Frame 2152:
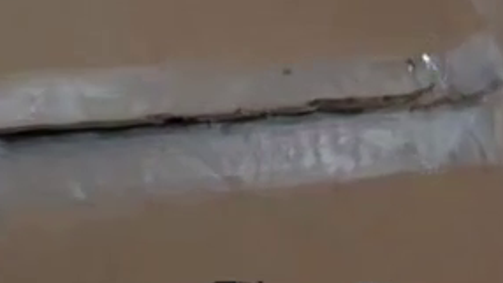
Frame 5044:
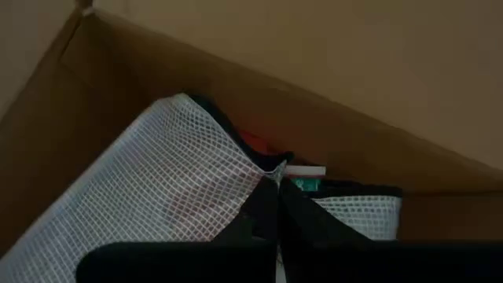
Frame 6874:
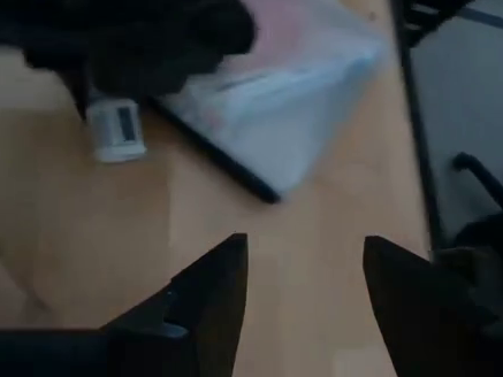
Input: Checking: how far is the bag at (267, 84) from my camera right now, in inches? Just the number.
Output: 13.5
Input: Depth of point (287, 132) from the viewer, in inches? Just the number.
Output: 13.4
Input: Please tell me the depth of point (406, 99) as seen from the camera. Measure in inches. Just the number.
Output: 16.0
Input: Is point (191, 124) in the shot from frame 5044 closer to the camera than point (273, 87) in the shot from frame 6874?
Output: yes
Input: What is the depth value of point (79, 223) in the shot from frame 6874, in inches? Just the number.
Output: 10.6
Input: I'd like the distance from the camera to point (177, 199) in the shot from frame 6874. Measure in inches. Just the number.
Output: 11.6
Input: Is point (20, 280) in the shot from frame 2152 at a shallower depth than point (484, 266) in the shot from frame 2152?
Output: yes
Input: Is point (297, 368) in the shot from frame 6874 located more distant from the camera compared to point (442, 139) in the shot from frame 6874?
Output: no
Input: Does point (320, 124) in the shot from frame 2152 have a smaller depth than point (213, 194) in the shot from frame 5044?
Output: no
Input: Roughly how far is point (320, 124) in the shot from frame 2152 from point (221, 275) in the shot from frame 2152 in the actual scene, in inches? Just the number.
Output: 3.1
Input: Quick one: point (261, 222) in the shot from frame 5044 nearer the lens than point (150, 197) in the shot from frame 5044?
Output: yes
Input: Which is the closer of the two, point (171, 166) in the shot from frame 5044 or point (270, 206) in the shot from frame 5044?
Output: point (270, 206) in the shot from frame 5044
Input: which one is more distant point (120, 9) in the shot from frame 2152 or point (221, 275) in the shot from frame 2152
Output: point (120, 9) in the shot from frame 2152
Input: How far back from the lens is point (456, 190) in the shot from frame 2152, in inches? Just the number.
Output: 9.8
